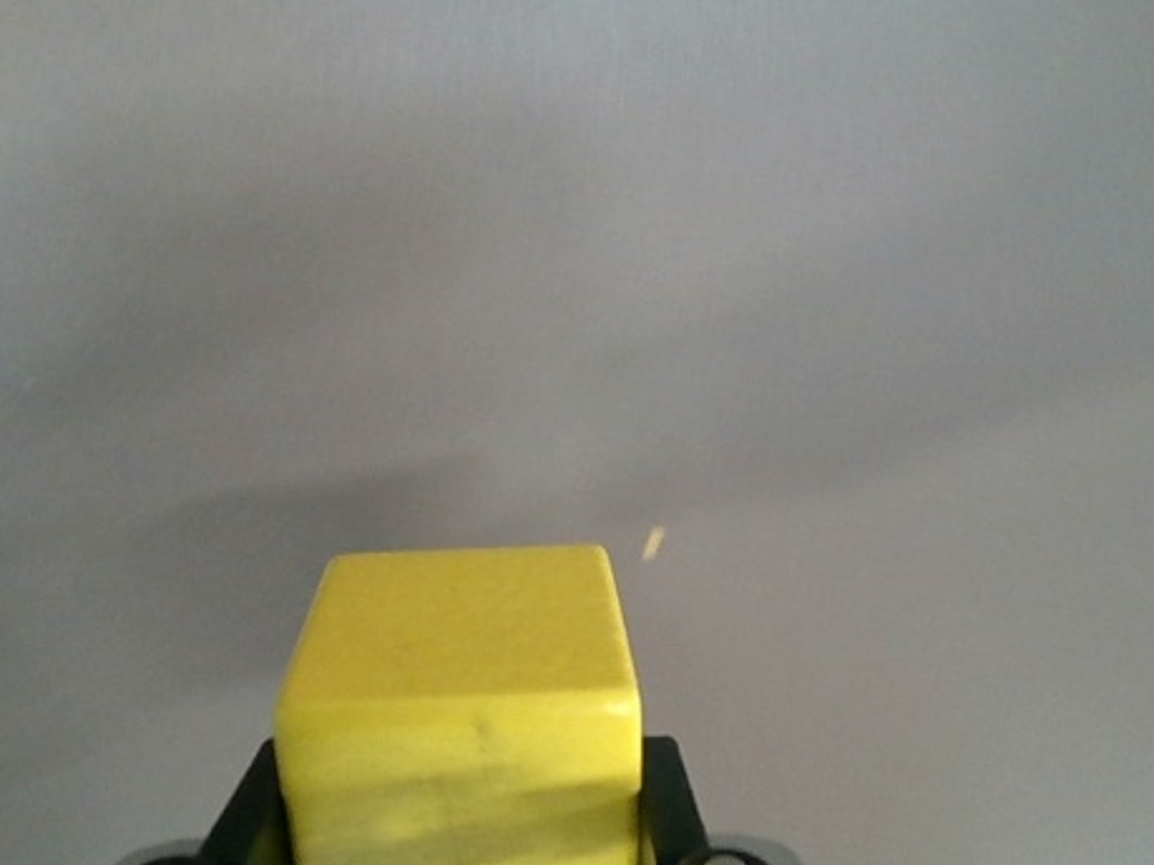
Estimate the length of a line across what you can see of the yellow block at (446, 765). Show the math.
Actual span ~ 4.8 cm
Edges: (279, 772), (638, 758)
Apparent span = sqrt((638 - 279)**2 + (772 - 758)**2) = 359 px
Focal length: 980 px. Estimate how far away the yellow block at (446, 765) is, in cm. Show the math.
Depth = focal length * actual span / apparent span = 980 * 4.8 / 359 = 13.1 cm
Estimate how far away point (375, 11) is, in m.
0.225
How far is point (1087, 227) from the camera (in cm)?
25.8
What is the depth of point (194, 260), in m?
0.241
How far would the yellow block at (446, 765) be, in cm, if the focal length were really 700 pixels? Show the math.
Depth = focal length * actual span / apparent span = 700 * 4.8 / 359 = 9.4 cm
